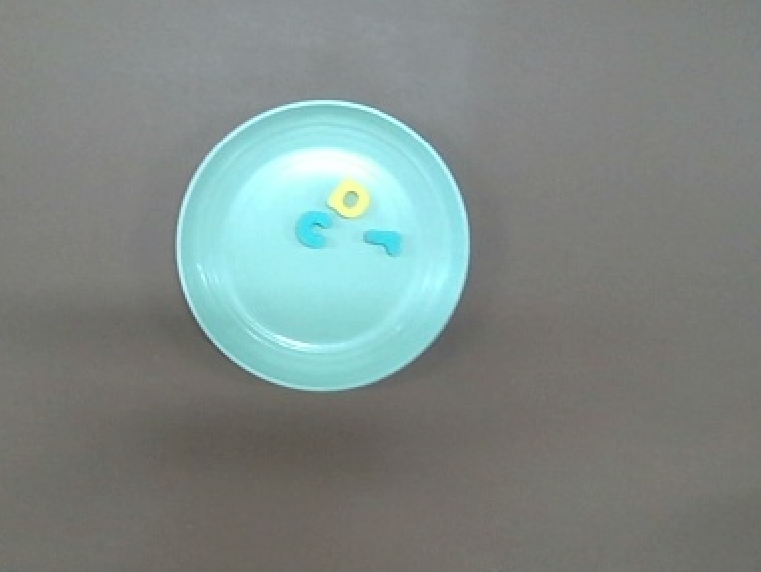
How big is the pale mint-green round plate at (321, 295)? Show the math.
Real size ~ 19.7 cm
Opposite edges: (178, 246), (469, 246)
Apparent size = 469 - 178 = 291 px
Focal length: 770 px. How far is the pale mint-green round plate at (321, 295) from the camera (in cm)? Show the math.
Depth = focal length * real size / apparent size = 770 * 19.7 / 291 = 52.1 cm
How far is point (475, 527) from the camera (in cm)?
58.4
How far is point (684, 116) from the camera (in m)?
0.534
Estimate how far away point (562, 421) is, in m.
0.571
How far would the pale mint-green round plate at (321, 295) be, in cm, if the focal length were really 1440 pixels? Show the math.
Depth = focal length * real size / apparent size = 1440 * 19.7 / 291 = 97.5 cm
